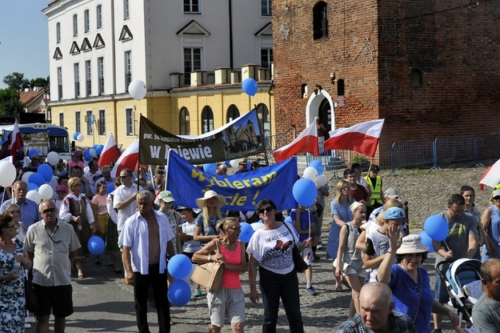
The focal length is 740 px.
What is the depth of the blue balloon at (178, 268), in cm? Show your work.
Endpoints: (180, 253), (180, 279)
Actual span ≈ 29.6 cm
Span in pixels = 279 - 253 = 26 px
Distance from the camera = focal length * actual span / span in pixels = 740 * 29.6 / 26 = 842.5 cm
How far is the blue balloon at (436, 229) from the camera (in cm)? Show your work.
Endpoints: (436, 214), (436, 241)
Actual span ≈ 29.4 cm
Span in pixels = 241 - 214 = 27 px
Distance from the camera = focal length * actual span / span in pixels = 740 * 29.4 / 27 = 805.8 cm
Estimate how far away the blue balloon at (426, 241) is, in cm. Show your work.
Endpoints: (422, 230), (432, 252)
Actual span ≈ 27.9 cm
Span in pixels = sqrt((432 - 422)^2 + (252 - 230)^2) = 24 px
Distance from the camera = focal length * actual span / span in pixels = 740 * 27.9 / 24 = 860.2 cm
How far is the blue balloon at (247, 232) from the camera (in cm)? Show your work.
Endpoints: (246, 222), (246, 243)
Actual span ≈ 29.1 cm
Span in pixels = 243 - 222 = 21 px
Distance from the camera = focal length * actual span / span in pixels = 740 * 29.1 / 21 = 1025.4 cm
